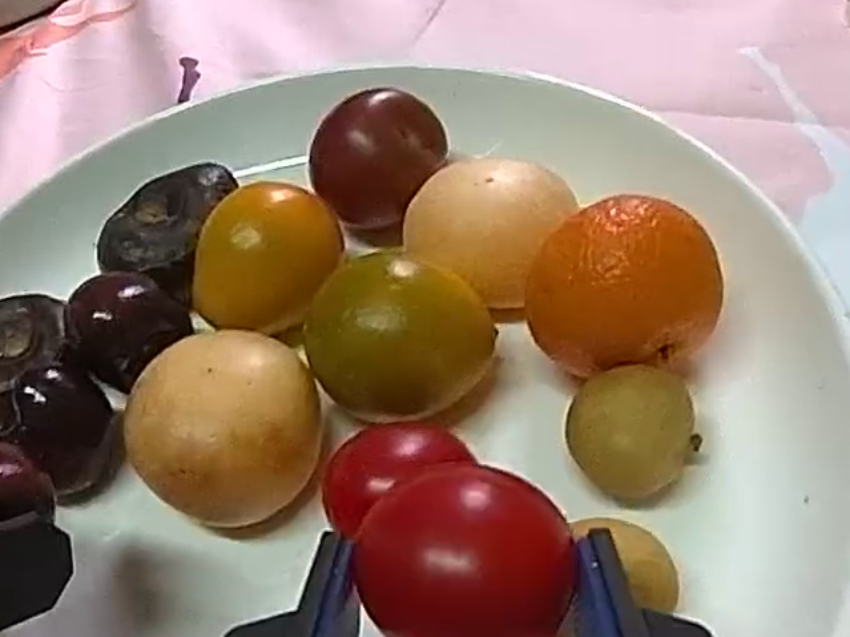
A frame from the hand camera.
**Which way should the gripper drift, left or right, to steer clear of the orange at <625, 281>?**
Left

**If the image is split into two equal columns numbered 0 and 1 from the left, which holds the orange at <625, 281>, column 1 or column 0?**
Column 1

